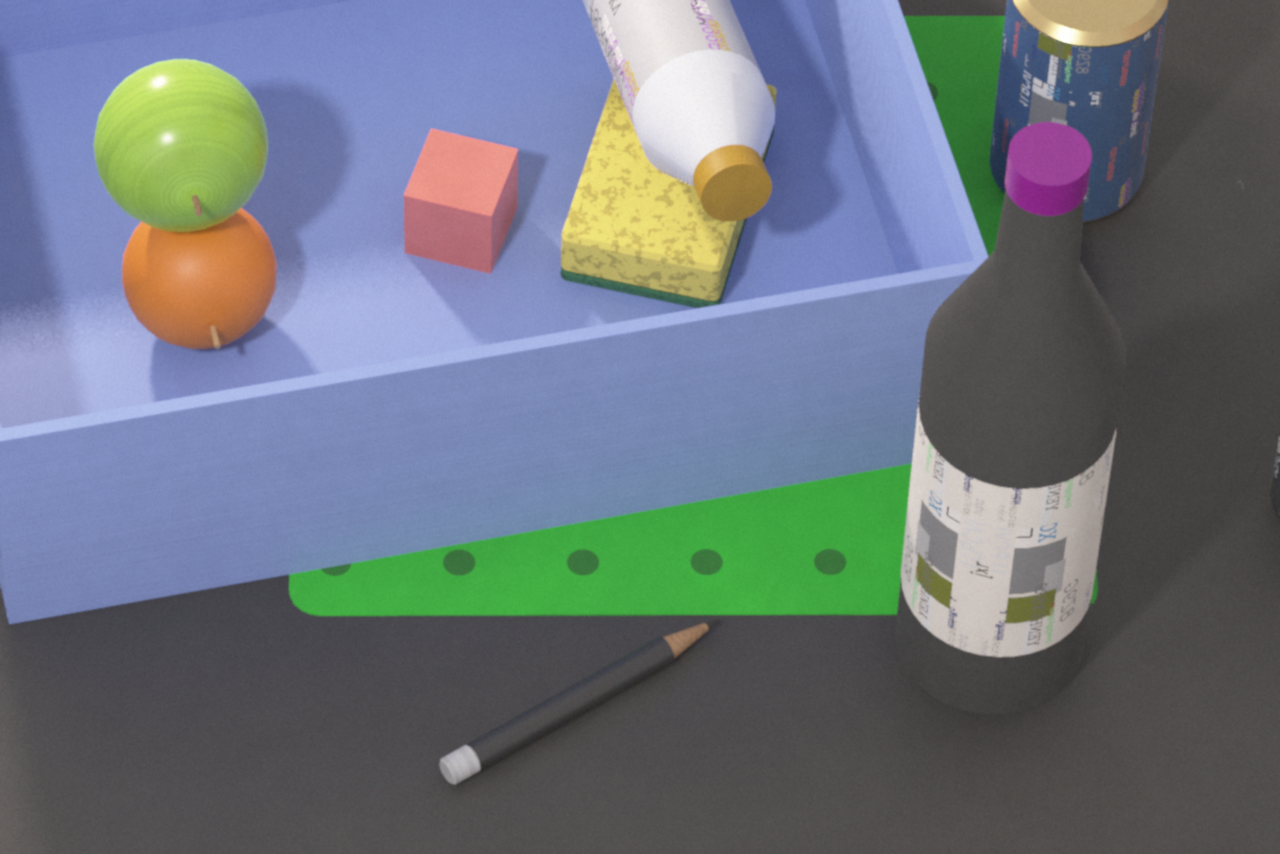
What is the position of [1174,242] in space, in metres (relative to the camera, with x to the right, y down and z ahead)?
(0.227, -0.078, 2.426)

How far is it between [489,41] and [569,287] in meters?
0.141

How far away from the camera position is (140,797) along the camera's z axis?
2.243m

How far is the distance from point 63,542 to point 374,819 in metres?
0.165

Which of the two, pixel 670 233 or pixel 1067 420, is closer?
pixel 1067 420

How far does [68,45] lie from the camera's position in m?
2.472

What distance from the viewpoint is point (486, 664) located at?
89.96 inches

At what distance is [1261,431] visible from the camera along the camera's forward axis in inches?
93.13

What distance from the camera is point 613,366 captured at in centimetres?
225.1

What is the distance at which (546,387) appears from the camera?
225.1 cm

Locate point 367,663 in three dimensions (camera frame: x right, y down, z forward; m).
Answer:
(-0.109, 0.094, 2.284)

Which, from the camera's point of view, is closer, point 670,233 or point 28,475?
point 28,475

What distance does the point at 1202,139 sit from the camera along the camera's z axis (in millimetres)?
2461

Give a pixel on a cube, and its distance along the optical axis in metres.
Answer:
(460, 201), 2.376 metres

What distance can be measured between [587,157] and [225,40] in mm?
181

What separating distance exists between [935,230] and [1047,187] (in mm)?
272

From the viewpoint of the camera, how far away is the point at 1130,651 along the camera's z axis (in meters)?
2.296

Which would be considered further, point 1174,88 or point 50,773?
point 1174,88
